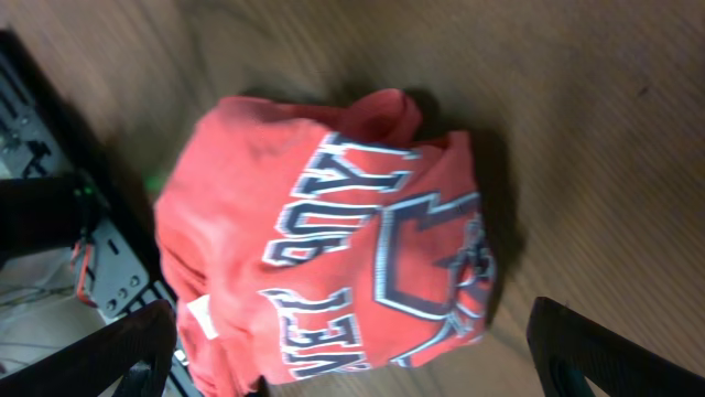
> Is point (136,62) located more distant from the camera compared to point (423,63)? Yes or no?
Yes.
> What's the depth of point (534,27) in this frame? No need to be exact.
About 217 millimeters from the camera.
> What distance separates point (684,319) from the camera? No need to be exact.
209 millimeters or so.
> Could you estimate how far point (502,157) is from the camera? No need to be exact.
I'd say 230 millimeters.
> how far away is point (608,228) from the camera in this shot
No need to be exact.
It's 216 millimeters away.
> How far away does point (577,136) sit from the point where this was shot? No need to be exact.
It's 216 millimeters away.
